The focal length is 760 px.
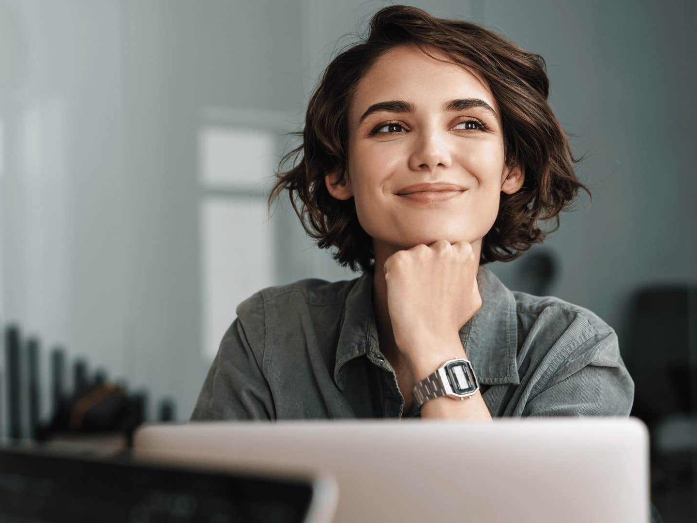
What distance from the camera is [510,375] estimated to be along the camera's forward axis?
3.81ft

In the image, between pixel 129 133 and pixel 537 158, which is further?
pixel 129 133

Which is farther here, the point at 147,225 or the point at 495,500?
the point at 147,225

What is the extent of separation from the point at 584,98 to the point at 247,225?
4.60ft

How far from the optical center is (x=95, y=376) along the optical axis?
9.86 ft

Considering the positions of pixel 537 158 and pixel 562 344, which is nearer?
pixel 562 344

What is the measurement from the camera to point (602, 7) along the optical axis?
2961 millimetres

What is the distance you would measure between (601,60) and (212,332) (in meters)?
1.85

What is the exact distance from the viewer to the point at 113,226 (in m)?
3.00

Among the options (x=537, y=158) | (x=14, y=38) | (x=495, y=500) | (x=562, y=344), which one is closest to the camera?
(x=495, y=500)

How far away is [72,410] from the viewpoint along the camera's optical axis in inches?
116

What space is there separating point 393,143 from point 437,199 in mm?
123

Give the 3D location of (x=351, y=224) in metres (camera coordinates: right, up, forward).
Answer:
(0.01, 0.07, 1.48)

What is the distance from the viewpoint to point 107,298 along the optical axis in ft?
9.87

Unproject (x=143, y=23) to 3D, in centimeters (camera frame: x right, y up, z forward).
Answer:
(-81, 94, 300)

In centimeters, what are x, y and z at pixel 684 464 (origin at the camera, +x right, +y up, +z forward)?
(128, -77, 295)

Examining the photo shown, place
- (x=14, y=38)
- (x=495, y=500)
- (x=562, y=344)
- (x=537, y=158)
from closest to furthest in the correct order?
(x=495, y=500)
(x=562, y=344)
(x=537, y=158)
(x=14, y=38)

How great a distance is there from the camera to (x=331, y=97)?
1413 mm

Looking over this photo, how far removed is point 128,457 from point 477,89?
3.19 ft

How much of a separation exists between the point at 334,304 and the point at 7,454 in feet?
2.96

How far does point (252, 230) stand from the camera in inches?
121

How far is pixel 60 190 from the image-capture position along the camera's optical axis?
293cm

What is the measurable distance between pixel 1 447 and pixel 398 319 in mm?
709
